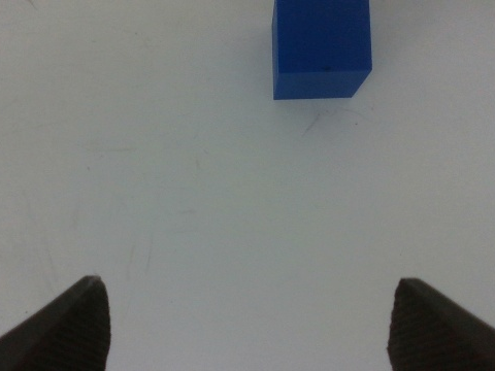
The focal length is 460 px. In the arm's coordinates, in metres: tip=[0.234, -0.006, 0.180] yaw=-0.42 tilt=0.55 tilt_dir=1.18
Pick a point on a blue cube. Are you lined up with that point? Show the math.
Blue cube: pixel (323, 46)
Where the gripper would land: (241, 294)
Error right in the image ≈ 0.044 m
Error up in the image ≈ 0.130 m
Image right, in the arm's axes = (cos(yaw), sin(yaw)) = (cos(-0.42), sin(-0.42)) = (0.913, -0.408)
Image up, in the arm's axes = (-sin(yaw), cos(yaw)) = (0.408, 0.913)
Move = error right × image right + error up × image up = 0.044 × (0.913, -0.408) + 0.130 × (0.408, 0.913) = (0.093, 0.101) m
New position = tip + move = (0.234, -0.006) + (0.093, 0.101) = (0.327, 0.095) m
Distance to move = √(0.093² + 0.101²) = 0.137 m
Lined up (within 0.02 m)? 0.137 ≥ 0.02, so no
